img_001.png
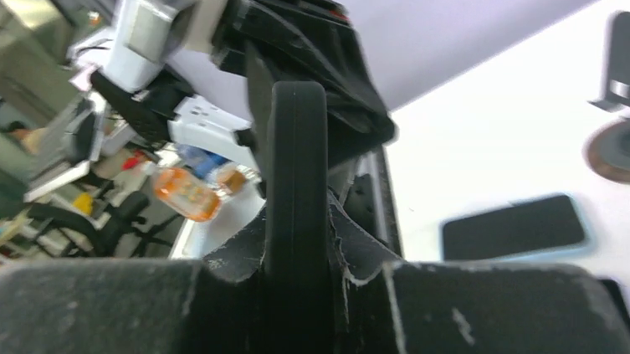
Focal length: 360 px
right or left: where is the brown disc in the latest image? right
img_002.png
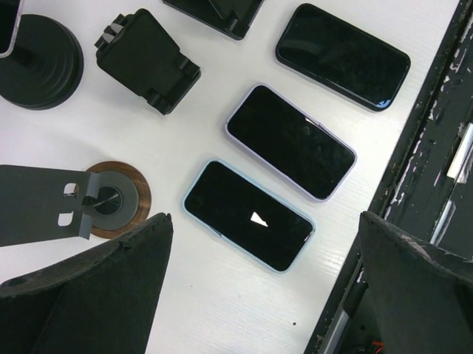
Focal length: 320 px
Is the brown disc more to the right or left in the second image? left
